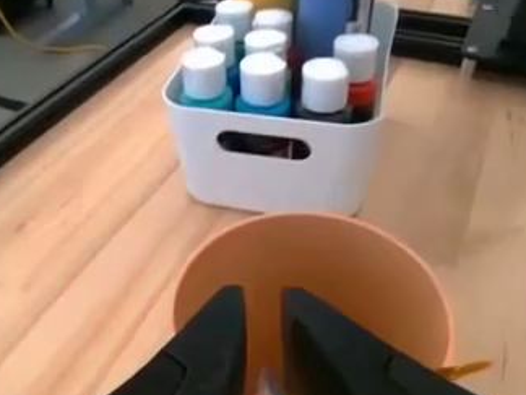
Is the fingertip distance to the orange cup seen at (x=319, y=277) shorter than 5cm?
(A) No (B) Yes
A
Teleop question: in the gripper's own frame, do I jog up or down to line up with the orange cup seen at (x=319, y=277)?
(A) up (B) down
B
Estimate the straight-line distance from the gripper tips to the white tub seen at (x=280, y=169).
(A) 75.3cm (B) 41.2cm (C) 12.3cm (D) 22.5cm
D
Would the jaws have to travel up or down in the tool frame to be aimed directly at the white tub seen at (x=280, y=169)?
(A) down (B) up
A
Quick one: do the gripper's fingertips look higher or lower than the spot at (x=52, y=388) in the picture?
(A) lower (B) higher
B
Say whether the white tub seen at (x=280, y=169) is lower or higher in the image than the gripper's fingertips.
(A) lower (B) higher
B
